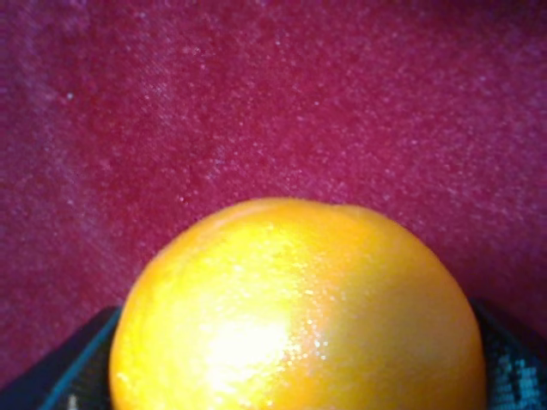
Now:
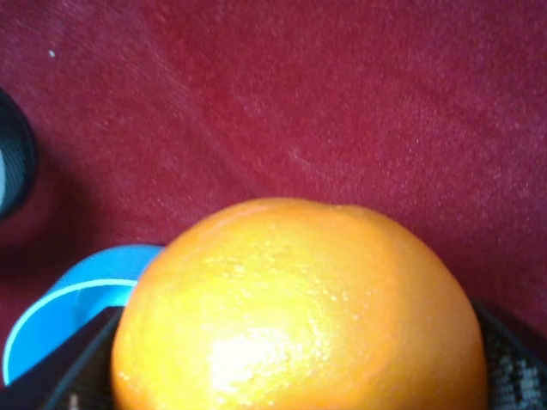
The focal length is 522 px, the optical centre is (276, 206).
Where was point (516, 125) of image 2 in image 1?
out of view
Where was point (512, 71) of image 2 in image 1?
out of view
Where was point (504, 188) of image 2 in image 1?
out of view
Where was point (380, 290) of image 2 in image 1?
moved
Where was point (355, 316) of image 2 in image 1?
moved
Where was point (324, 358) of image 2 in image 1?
moved
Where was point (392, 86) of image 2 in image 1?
hidden
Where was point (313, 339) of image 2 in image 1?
moved
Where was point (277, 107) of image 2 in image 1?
hidden
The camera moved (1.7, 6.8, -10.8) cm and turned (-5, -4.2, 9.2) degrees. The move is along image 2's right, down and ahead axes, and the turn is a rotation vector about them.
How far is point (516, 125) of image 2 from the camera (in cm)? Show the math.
Match in image 1: out of view, so can't triangulate
Depth: about 26.1 cm
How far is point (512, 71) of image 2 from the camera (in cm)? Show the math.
Match in image 1: out of view, so can't triangulate
Depth: about 25.1 cm
